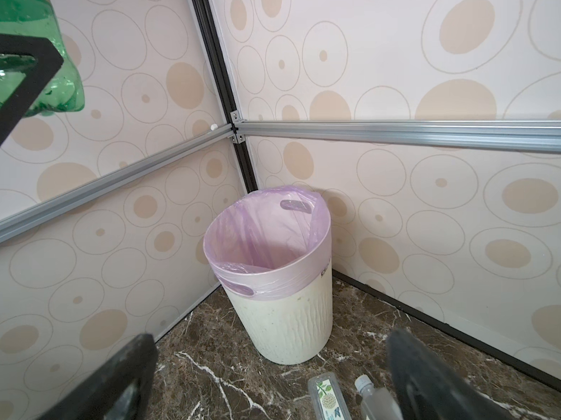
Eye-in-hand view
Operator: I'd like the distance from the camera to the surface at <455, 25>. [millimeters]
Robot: 329 millimeters.
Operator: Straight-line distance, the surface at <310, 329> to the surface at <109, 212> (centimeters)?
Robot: 53 centimeters.
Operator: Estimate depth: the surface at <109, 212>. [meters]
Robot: 0.56 meters.
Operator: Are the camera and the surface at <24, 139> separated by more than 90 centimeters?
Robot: No.
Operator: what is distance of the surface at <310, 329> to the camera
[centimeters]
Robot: 50 centimeters.
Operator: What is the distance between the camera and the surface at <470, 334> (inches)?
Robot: 22 inches.
